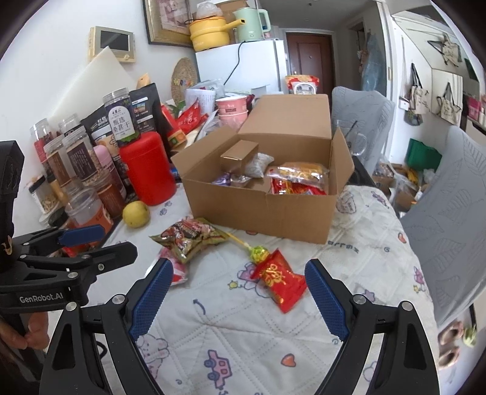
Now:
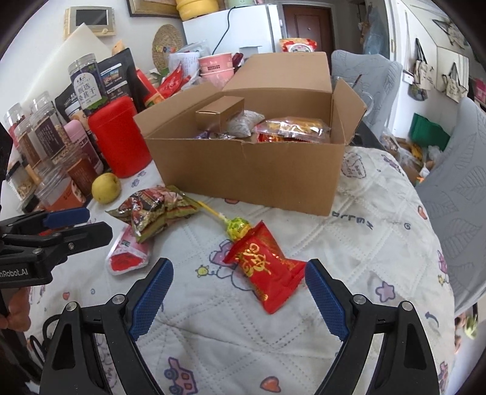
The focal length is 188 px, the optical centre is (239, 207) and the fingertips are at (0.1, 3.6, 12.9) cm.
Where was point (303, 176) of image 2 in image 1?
[307, 216]
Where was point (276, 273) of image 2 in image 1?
[289, 284]
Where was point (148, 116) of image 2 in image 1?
[182, 158]
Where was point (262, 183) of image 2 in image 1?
[277, 220]
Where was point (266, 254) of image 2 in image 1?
[282, 270]
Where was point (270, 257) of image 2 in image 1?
[285, 273]
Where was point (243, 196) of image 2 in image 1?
[260, 229]
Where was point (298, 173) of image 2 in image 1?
[303, 214]
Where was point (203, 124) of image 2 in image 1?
[226, 166]
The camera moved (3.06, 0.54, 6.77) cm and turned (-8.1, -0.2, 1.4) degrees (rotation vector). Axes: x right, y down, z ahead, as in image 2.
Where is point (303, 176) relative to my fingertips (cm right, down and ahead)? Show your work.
Match in image 1: (307, 216)
Lens distortion: too large to triangulate
Estimated depth: about 16.2 cm
Right of the camera: about 5.9 cm
Down from the camera: about -2.8 cm
From the fingertips = (right, down, depth) - fingertips = (5.9, -2.8, 16.2) - (0.1, 3.6, 12.9) = (5.8, -6.4, 3.3) cm
Between the fingers? no
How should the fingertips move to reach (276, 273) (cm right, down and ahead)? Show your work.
Match in image 1: (289, 284)
Lens distortion: too large to triangulate
Estimated depth: about 13.7 cm
Right of the camera: about 2.9 cm
Down from the camera: about 5.1 cm
From the fingertips = (right, down, depth) - fingertips = (2.9, 5.1, 13.7) - (0.1, 3.6, 12.9) = (2.8, 1.5, 0.8) cm
Between the fingers? maybe
